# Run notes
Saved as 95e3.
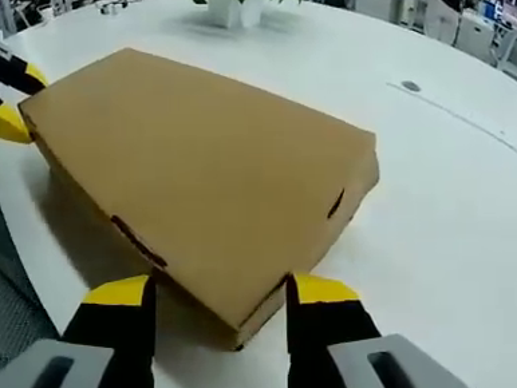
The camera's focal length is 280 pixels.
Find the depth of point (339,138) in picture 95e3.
Roughly 17.0 centimetres.
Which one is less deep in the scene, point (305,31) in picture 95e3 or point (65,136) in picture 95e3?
Point (65,136) in picture 95e3.
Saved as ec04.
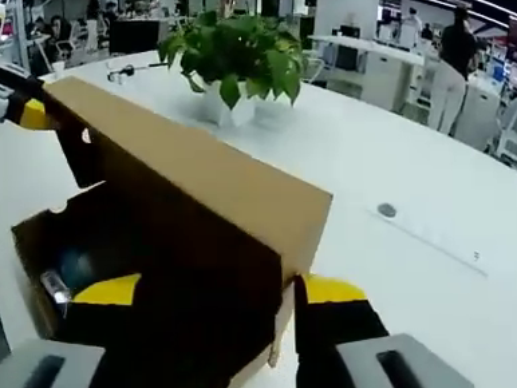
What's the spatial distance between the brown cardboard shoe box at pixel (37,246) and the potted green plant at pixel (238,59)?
Roughly 53.5 centimetres.
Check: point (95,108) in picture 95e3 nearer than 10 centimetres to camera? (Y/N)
N.
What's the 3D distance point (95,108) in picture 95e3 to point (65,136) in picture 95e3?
Roughly 3.5 centimetres.
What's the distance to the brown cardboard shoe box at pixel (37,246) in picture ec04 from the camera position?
Roughly 28.5 centimetres.
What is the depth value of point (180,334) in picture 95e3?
Roughly 17.4 centimetres.
